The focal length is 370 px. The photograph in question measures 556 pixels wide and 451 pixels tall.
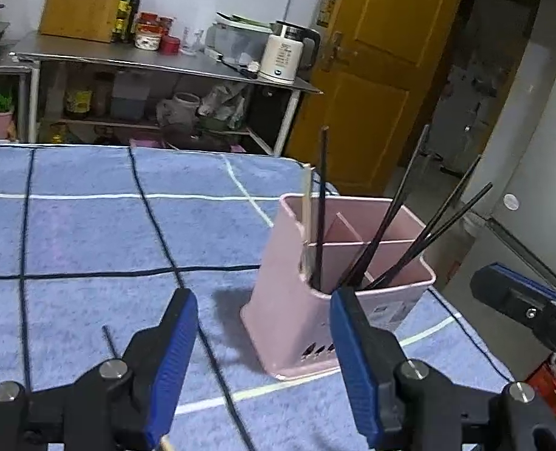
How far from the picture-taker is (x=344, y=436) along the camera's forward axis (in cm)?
28.4

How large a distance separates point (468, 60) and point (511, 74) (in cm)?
89.7

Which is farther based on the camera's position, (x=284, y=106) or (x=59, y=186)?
(x=284, y=106)

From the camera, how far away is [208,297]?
37.7 centimetres

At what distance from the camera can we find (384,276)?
0.30 metres

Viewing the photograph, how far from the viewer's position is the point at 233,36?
4.588ft

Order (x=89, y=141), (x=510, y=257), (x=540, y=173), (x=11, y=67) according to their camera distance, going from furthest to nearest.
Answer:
1. (x=89, y=141)
2. (x=510, y=257)
3. (x=540, y=173)
4. (x=11, y=67)

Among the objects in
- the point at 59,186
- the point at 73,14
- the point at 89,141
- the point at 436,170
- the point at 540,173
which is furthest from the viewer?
the point at 436,170

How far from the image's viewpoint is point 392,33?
157.9cm

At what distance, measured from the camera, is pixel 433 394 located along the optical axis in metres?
0.07

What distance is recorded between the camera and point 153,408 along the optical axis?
0.07 m

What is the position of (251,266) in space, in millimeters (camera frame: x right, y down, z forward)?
(-31, 49, 444)

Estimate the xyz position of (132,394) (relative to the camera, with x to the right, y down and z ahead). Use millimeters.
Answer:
(-31, 37, 71)

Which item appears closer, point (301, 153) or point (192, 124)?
point (192, 124)

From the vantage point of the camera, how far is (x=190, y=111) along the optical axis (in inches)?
62.02

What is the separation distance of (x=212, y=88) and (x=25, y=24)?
891 millimetres

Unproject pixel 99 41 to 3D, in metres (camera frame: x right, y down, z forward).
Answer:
(-0.715, -0.735, 1.252)

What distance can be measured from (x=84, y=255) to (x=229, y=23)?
130.6cm

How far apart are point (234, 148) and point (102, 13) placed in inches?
33.18

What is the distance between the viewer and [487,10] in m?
2.69

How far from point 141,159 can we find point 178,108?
1087 millimetres

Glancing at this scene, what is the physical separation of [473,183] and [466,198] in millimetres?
147

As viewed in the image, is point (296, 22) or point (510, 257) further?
point (296, 22)
